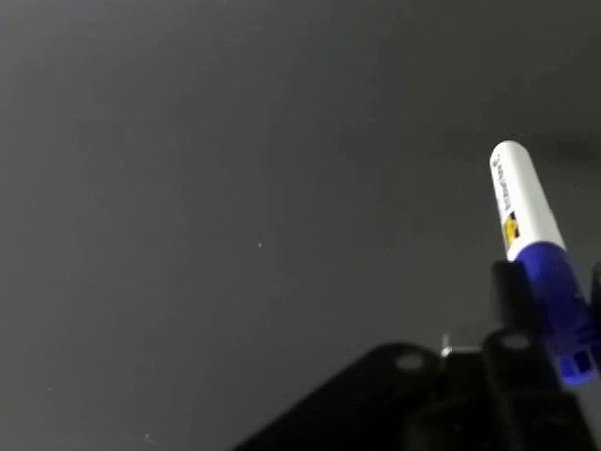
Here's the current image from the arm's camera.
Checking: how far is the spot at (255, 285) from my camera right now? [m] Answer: Roughly 0.375 m.
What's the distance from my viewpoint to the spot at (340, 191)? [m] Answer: Roughly 0.330 m.
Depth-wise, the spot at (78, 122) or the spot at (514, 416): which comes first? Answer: The spot at (514, 416).
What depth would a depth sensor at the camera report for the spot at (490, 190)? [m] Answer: Roughly 0.311 m.
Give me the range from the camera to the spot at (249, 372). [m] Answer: Roughly 0.412 m.
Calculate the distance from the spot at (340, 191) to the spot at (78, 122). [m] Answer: Roughly 0.117 m.
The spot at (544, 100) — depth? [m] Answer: Roughly 0.281 m.
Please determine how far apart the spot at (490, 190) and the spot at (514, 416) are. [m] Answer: Roughly 0.225 m.
